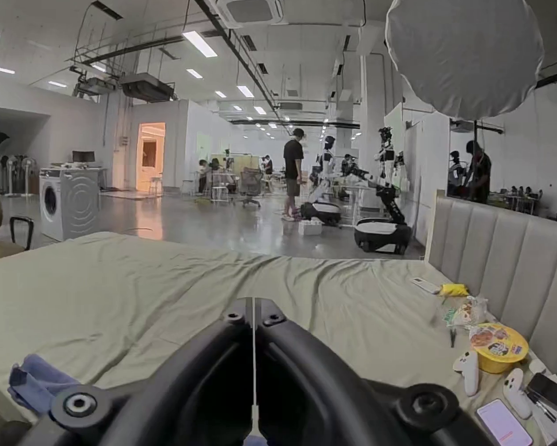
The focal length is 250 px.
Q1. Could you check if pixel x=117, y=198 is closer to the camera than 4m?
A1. no

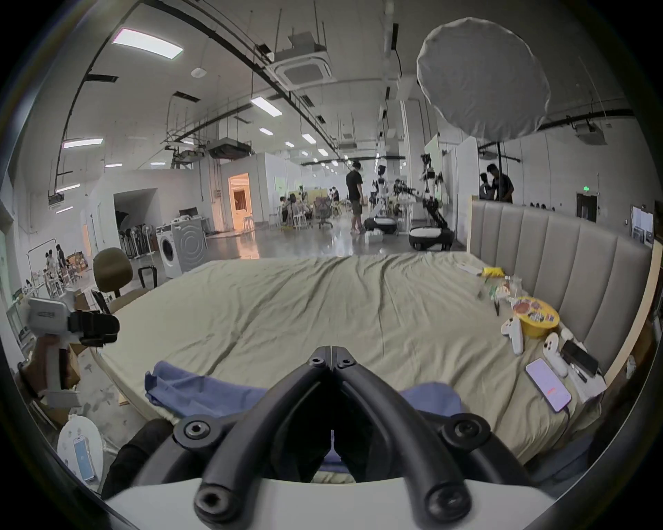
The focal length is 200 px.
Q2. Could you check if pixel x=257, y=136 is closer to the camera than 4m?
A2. no

